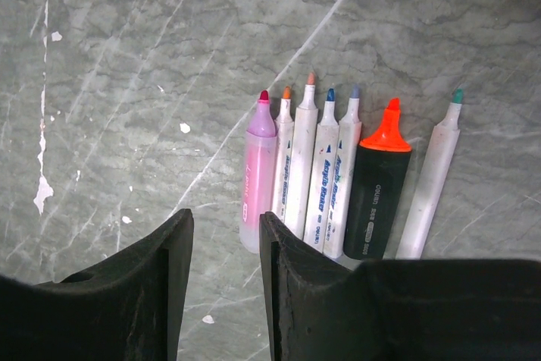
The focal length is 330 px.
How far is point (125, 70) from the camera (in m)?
0.222
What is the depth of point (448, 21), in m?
0.163
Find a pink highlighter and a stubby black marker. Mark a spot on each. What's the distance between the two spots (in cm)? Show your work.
Pink highlighter: at (260, 133), depth ≈ 19.1 cm
Stubby black marker: at (383, 154), depth ≈ 17.7 cm
Gap in the image plane ≈ 6.7 cm
Depth gap = 19.1 − 17.7 = 1.4 cm
Distance = √(gap in the image plane² + depth gap²) = √(6.7² + 1.4²) = 6.8 cm
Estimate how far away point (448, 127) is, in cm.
17.1
